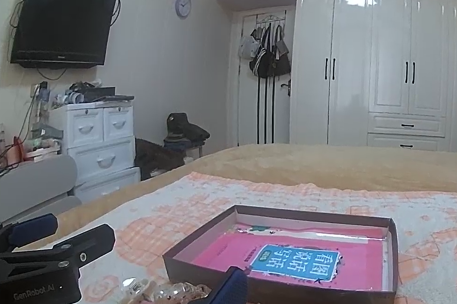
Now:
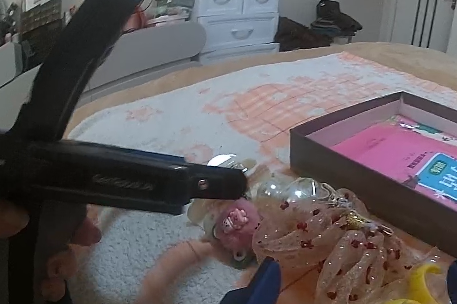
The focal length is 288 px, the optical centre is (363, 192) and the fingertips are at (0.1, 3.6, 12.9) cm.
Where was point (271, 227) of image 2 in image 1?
out of view
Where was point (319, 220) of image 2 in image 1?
[186, 300]
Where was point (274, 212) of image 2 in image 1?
[165, 303]
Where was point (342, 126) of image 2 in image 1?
[197, 243]
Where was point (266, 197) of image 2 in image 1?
[159, 298]
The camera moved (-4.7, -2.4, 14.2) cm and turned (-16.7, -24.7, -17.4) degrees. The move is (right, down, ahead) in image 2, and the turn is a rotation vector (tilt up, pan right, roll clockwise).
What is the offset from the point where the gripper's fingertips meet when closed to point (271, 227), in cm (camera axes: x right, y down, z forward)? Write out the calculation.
Same point in image 1: out of view, so can't triangulate
Depth by eye: about 14.1 cm
Right of the camera: about -4.7 cm
Down from the camera: about 1.8 cm
From the fingertips = (right, down, depth) - fingertips = (-4.7, 1.8, 14.1) - (0.1, 3.6, 12.9) = (-4.8, -1.8, 1.2) cm
Between the fingers? no
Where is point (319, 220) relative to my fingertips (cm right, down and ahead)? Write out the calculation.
Same point in image 1: (186, 300)
Lens distortion: too large to triangulate
Depth by eye: about 13.2 cm
Right of the camera = (x - centre x) * depth / focal length = (319 - 363) * 13.2 / 288 = -2.0 cm
Down from the camera = (y - centre y) * depth / focal length = (220 - 192) * 13.2 / 288 = 1.3 cm
From the fingertips = (right, down, depth) - fingertips = (-2.0, 1.3, 13.2) - (0.1, 3.6, 12.9) = (-2.1, -2.3, 0.3) cm
Between the fingers? no
